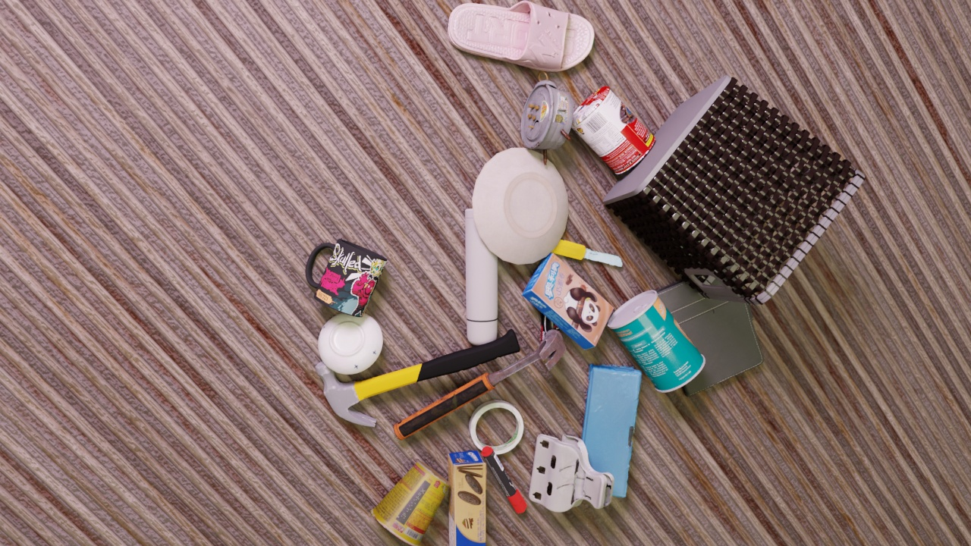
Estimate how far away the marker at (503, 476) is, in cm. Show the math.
Opposite edges: (483, 447), (524, 512)
Physical size across the view ~ 13.3 cm
Size in the image = sqrt((524 - 483)**2 + (512 - 447)**2) = 77 px
Focal length ~ 700 px
Distance from the camera = focal length * physical size / size in the image = 700 * 13.3 / 77 = 120.9 cm
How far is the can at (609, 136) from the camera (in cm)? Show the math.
Opposite edges: (583, 101), (640, 161)
Physical size across the view ~ 13.5 cm
Size in the image = sqrt((640 - 583)**2 + (161 - 101)**2) = 83 px
Distance from the camera = focal length * physical size / size in the image = 700 * 13.5 / 83 = 113.9 cm
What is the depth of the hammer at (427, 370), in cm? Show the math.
Opposite edges: (323, 383), (519, 350)
Physical size across the view ~ 32.1 cm
Size in the image = sqrt((519 - 323)**2 + (383 - 350)**2) = 199 px
Distance from the camera = focal length * physical size / size in the image = 700 * 32.1 / 199 = 112.9 cm
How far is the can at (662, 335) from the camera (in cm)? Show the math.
Opposite edges: (626, 301), (687, 384)
Physical size across the view ~ 17.6 cm
Size in the image = sqrt((687 - 626)**2 + (384 - 301)**2) = 103 px
Distance from the camera = focal length * physical size / size in the image = 700 * 17.6 / 103 = 119.6 cm
